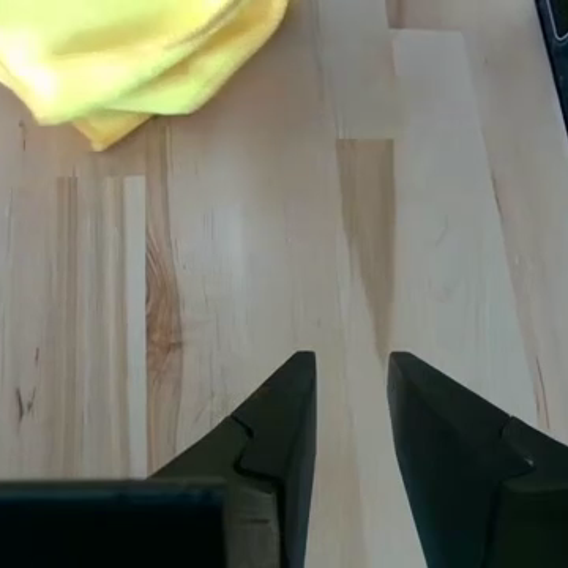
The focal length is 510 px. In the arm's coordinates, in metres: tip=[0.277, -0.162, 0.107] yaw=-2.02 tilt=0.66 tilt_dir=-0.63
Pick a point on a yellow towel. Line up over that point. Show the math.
Yellow towel: pixel (108, 62)
Spot straight below the gripper: (300, 412)
Gap right in the picture ≈ -0.091 m
Gap up in the picture ≈ 0.150 m
Picture right, in the arm's axes = (cos(yaw), sin(yaw)) = (cos(-2.02), sin(-2.02)) = (-0.434, -0.901)
Picture up, in the arm's axes = (-sin(yaw), cos(yaw)) = (0.901, -0.434)
Move = gap right * picture right + gap up * picture up = -0.091 * (-0.434, -0.901) + 0.150 * (0.901, -0.434) = (0.175, 0.017) m
Goal = tip + move = (0.277, -0.162) + (0.175, 0.017) = (0.452, -0.145) m
Distance to move = sqrt(0.175^2 + 0.017^2) = 0.176 m
Lined up before moving (within 0.02 m)? 0.176 >= 0.02, so no
